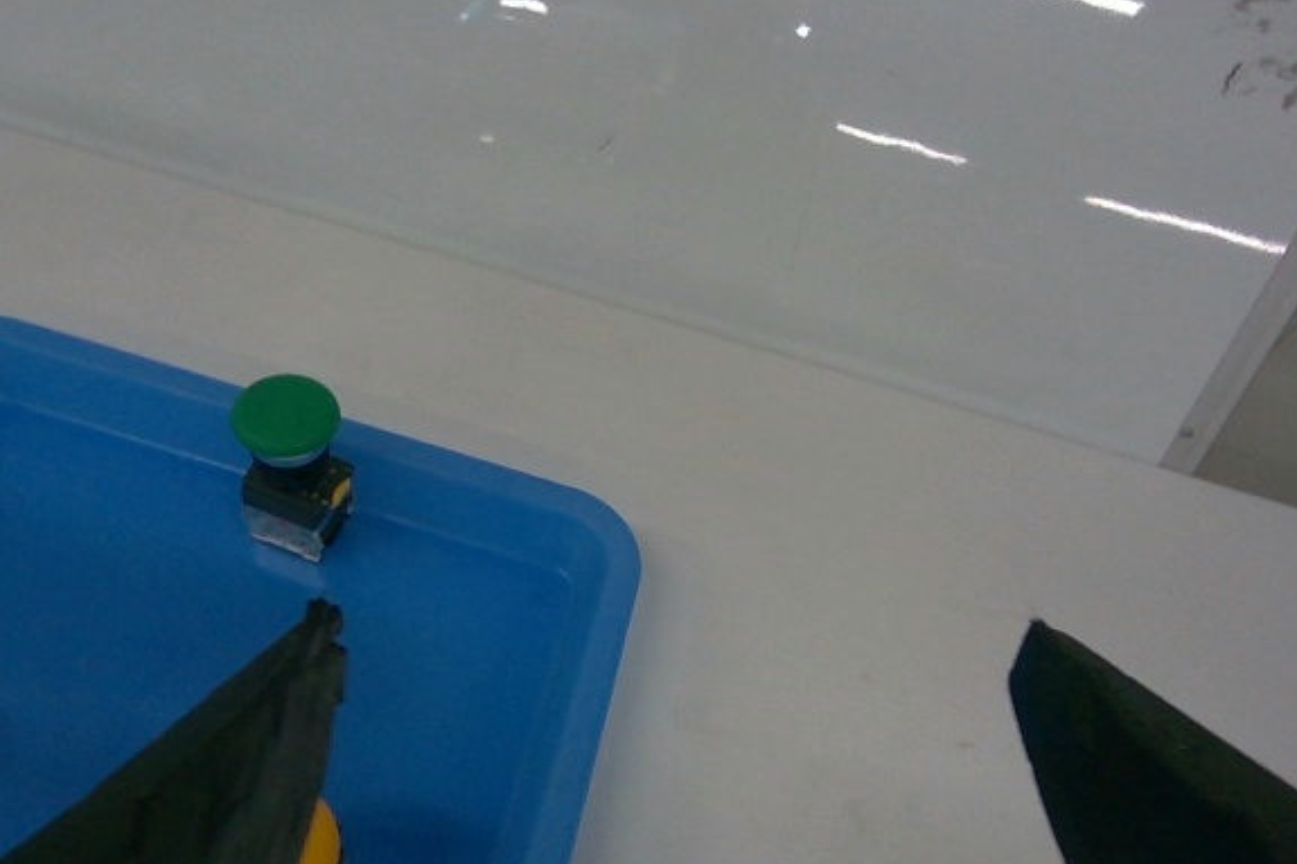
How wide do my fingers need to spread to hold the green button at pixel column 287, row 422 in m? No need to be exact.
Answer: 0.04 m
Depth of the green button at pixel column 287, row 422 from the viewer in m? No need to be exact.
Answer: 0.32 m
